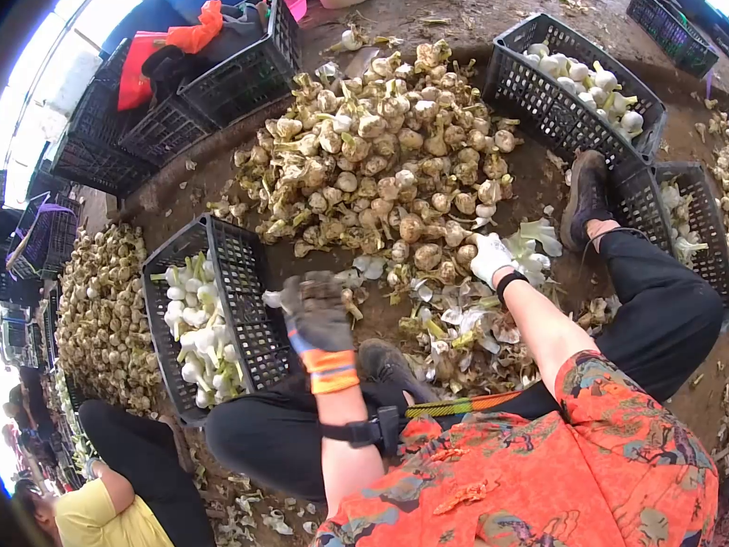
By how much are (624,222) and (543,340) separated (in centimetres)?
53.5

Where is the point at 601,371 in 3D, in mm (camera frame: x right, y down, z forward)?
(242, 100, 211)

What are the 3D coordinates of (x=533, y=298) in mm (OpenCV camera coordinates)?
(248, 36, 374)

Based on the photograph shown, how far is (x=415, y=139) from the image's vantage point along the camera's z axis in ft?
1.890

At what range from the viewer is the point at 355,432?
330 millimetres

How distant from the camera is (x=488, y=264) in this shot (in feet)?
1.682

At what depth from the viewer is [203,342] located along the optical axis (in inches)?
20.93

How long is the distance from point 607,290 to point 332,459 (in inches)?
28.95

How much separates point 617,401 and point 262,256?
0.777 metres

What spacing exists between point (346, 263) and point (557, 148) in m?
0.635

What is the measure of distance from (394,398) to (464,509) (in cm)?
34.3

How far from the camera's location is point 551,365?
296mm

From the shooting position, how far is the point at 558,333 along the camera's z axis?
305 millimetres

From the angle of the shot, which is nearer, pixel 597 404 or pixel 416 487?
pixel 597 404

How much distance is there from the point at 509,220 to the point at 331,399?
560mm

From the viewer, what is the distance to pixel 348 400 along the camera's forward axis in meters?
0.362

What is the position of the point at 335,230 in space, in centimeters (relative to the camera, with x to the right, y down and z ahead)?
(-6.5, -9.7, 64.4)

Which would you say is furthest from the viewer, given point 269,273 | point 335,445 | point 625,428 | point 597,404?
point 269,273

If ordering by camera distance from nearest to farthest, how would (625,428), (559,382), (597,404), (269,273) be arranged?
1. (625,428)
2. (597,404)
3. (559,382)
4. (269,273)

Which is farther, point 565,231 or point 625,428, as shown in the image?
point 565,231

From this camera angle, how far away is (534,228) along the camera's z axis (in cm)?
60.3

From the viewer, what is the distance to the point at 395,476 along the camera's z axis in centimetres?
24.6
